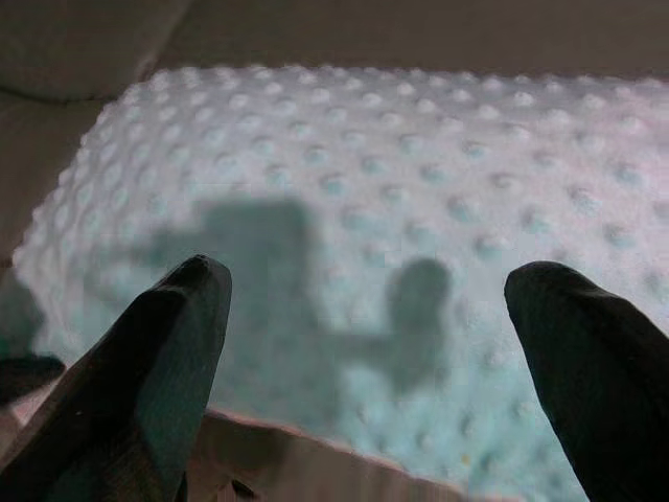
distance from camera to the spot at [612, 278], in cm? Answer in JSON. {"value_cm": 14.6}
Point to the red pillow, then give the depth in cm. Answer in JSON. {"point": null, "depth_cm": null}
